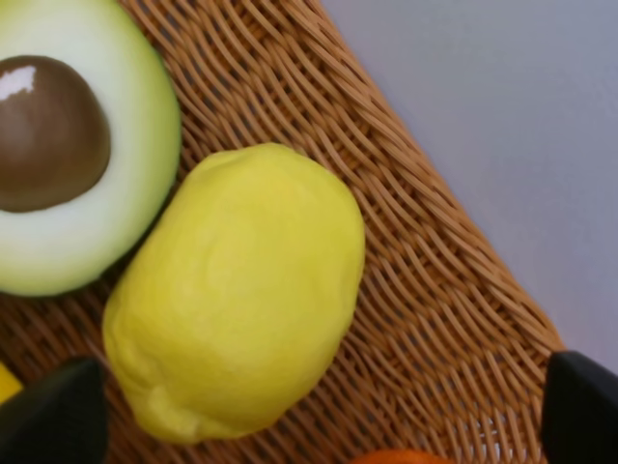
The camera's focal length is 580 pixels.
Input: How much is the width of the lemon, in centimeters?
Output: 5.5
Input: Could you tell me how long the lemon is in the real world, in centimeters?
Output: 8.1
Input: What is the distance between the camera and the avocado, in centimeters?
Output: 13.4
